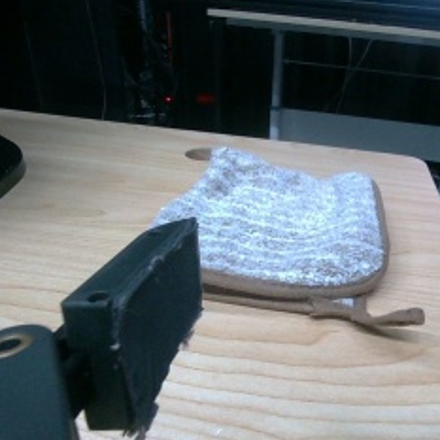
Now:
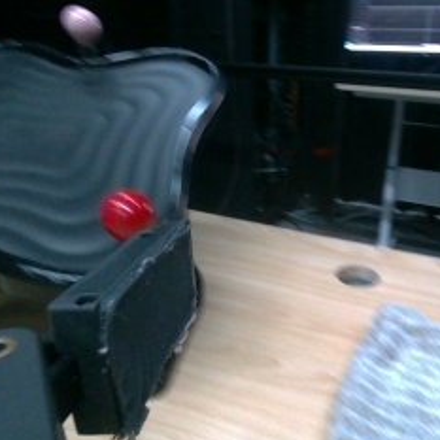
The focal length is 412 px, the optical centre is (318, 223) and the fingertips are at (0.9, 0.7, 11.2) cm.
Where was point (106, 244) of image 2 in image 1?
out of view
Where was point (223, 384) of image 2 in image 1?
[33, 230]
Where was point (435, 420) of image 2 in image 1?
[256, 228]
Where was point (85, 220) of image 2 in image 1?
out of view
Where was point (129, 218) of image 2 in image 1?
out of view
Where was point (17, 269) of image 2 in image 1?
out of view
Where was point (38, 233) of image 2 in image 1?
out of view
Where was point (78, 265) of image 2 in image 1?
out of view
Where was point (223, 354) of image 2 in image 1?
[39, 209]
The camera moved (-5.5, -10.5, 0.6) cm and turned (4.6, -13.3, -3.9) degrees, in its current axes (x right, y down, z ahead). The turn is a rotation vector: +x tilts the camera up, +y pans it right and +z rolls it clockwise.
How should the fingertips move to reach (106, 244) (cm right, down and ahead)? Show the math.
Same point in image 1: out of view, so can't triangulate
Depth by eye ≈ 27.7 cm
Right of the camera = (x - centre x) * depth / focal length = (106 - 318) * 27.7 / 412 = -14.3 cm
Down from the camera = (y - centre y) * depth / focal length = (244 - 223) * 27.7 / 412 = 1.4 cm
From the fingertips = (right, down, depth) - fingertips = (-14.3, 1.4, 27.7) - (0.9, 0.7, 11.2) = (-15.2, 0.7, 16.5) cm
Is that point where the fingertips would close? no
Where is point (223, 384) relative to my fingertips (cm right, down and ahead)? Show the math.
Same point in image 1: (33, 230)
Lens distortion: small
Without the rotation = (33, 230) rotated by (-4.6, 13.3, 3.9) degrees = (155, 246)
Parallax in y = 246 - 384 = -138 px
Pixels from centre = 246 - 223 = 23 px
Depth = (focal length * move down - pixels from centre * move ahead) / parallax = (412 * (-10.5) - 23 * 0.6) / (-138) = (-4326 - 13.8) / (-138) = -4339.8 / (-138) = 31.4 cm
Right of the camera = (x - centre x) * depth / focal length = (223 - 318) * 31.4 / 412 = -7.2 cm
Down from the camera = (y - centre y) * depth / focal length = (384 - 223) * 31.4 / 412 = 12.3 cm
From the fingertips = (right, down, depth) - fingertips = (-7.2, 12.3, 31.4) - (0.9, 0.7, 11.2) = (-8.1, 11.6, 20.2) cm
Is that point where the fingertips would close? no
